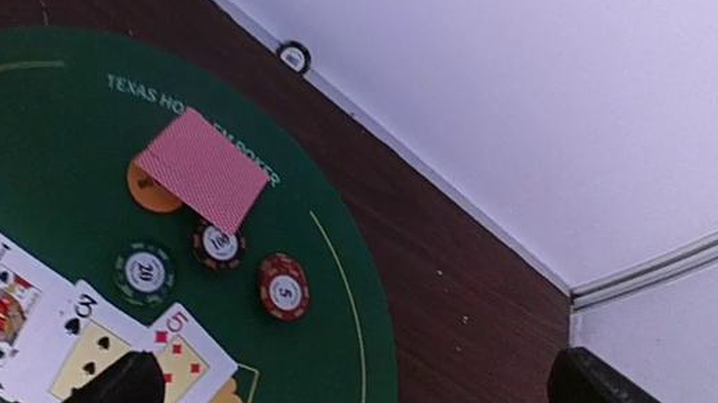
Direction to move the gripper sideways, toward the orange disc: left.
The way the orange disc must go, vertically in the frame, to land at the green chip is down.
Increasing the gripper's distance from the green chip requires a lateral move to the right.
